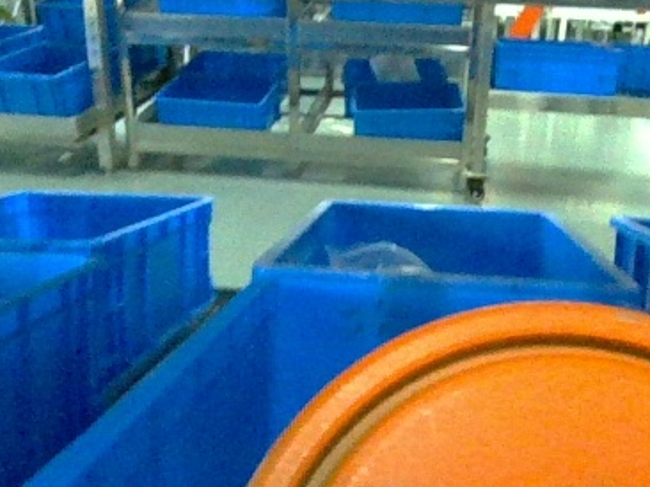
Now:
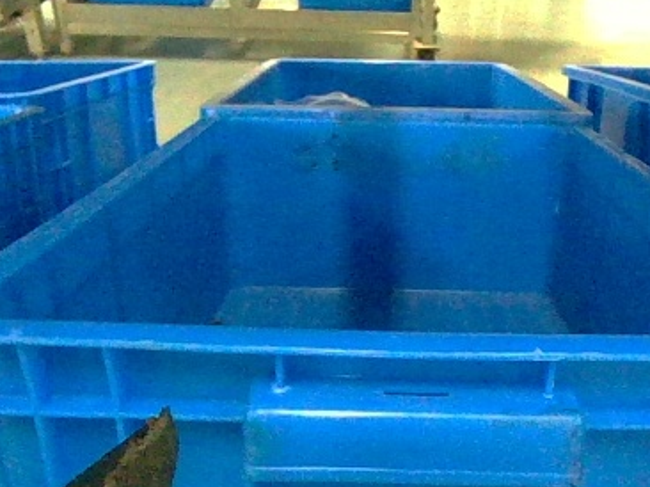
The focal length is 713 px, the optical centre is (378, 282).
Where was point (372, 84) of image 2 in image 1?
[422, 229]
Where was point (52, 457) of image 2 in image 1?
out of view
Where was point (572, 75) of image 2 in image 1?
[620, 228]
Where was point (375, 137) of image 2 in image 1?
[421, 305]
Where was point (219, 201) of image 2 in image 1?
[264, 362]
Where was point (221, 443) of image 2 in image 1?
out of view
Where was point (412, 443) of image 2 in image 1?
out of view
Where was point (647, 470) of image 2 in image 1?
out of view
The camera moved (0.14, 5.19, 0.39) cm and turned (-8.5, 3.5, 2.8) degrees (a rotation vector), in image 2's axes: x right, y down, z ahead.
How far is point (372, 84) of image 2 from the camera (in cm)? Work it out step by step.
In image 1: (422, 229)
Lens distortion: small
Corrected for the turn = (422, 229) rotated by (8.5, -3.5, -2.8) degrees = (374, 120)
Parallax in y = 120 − 84 = 36 px
Pixels from centre = 120 − 282 = -162 px
Depth = (focal length × move down − pixels from centre × move ahead) / parallax = (713 × 5.19 − (-162) × 0.39) / 36 = (3700.47 − (-63.18)) / 36 = 3763.65 / 36 = 104.5 cm
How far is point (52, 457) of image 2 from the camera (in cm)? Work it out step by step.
In image 1: out of view, so can't triangulate
Depth by eye ≈ 23.2 cm
